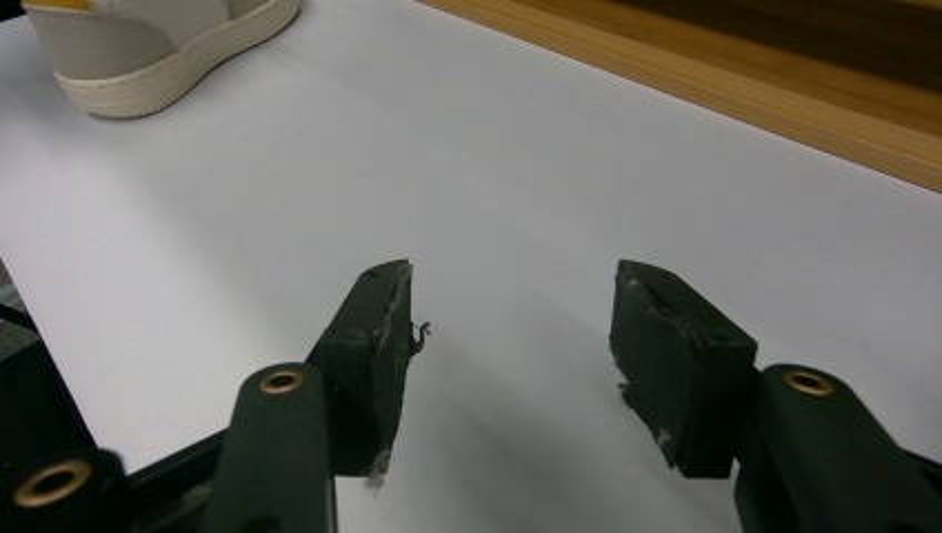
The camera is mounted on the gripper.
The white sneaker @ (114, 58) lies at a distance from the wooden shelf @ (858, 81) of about 0.363 m.
